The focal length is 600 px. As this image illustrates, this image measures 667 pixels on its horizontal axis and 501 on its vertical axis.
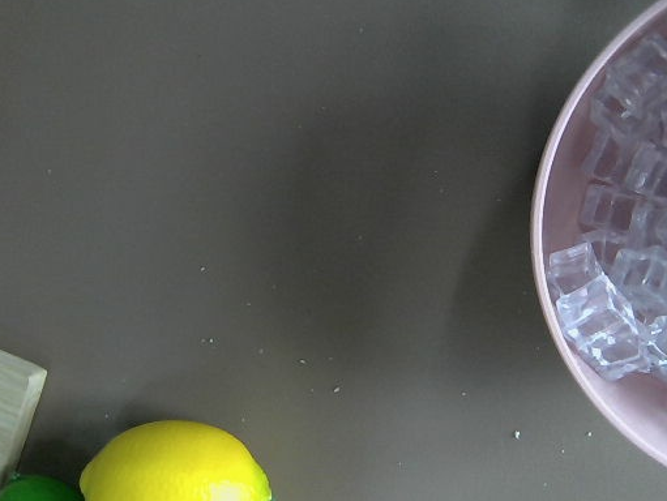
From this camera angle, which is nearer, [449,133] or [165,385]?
[449,133]

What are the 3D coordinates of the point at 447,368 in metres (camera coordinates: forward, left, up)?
(0.325, -0.061, -0.064)

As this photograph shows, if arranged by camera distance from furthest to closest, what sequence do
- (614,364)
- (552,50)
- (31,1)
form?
(31,1) → (552,50) → (614,364)

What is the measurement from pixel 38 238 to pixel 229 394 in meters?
0.14

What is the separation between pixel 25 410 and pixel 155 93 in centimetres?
18.7

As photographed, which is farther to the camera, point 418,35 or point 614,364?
point 418,35

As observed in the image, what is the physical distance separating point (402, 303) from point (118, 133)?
181mm

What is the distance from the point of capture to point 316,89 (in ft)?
1.05

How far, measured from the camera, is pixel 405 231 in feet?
1.05

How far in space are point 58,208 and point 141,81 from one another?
0.09m

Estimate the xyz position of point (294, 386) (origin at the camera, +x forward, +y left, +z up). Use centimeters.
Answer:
(33.5, 2.1, -7.5)

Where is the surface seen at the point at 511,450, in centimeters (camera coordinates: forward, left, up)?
(32.4, -9.5, -10.8)

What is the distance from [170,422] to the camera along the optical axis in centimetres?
32.0

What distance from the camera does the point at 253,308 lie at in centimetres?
33.4

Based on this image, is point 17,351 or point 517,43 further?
point 17,351

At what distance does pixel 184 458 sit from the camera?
292 mm

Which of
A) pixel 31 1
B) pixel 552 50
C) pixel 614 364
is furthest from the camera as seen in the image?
pixel 31 1

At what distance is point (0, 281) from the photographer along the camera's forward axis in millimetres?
349

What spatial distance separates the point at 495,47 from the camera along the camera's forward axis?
30.9cm

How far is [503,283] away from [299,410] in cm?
13.0

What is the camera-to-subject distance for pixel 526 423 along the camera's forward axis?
32.2 centimetres

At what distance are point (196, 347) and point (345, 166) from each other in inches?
5.10

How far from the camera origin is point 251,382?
33.7 centimetres
